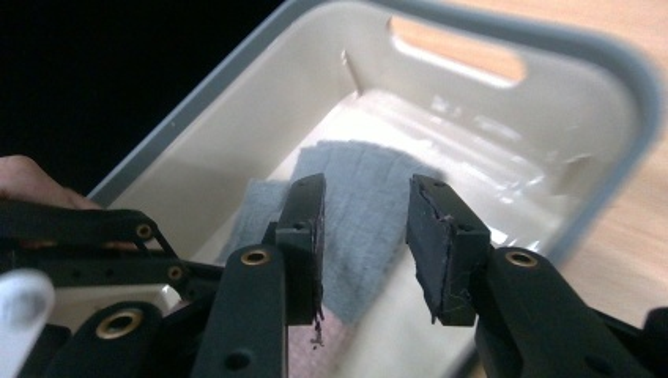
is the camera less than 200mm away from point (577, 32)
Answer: Yes
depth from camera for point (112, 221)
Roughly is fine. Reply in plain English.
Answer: Point (112, 221) has a depth from the camera of 106mm.
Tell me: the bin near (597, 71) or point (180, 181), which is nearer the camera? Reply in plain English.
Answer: Out of the bin near (597, 71) and point (180, 181), closest to the camera is the bin near (597, 71).
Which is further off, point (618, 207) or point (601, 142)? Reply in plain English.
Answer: Out of point (618, 207) and point (601, 142), the one further from the camera is point (618, 207).
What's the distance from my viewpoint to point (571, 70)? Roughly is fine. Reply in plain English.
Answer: Point (571, 70) is at a depth of 134mm.
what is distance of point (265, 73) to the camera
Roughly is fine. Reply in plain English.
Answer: The camera is separated from point (265, 73) by 218mm.
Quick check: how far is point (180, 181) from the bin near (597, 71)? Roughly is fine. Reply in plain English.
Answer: The vector from point (180, 181) to the bin near (597, 71) has a length of 219mm.
